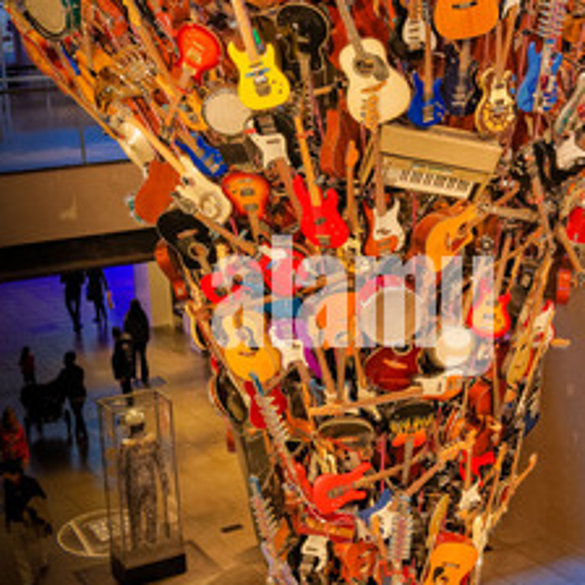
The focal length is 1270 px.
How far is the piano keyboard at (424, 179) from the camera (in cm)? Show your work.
Opposite edges: (383, 171), (475, 187)
Physical span: about 32.3 cm
Span in pixels = sqrt((475 - 383)^2 + (187 - 171)^2) = 93 px
Distance from the camera = focal length * physical span / span in pixels = 1270 * 32.3 / 93 = 441.1 cm
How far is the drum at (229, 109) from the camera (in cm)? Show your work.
Opposite edges: (226, 87), (226, 138)
Physical span: about 18.0 cm
Span in pixels = 138 - 87 = 51 px
Distance from the camera = focal length * physical span / span in pixels = 1270 * 18.0 / 51 = 448.2 cm
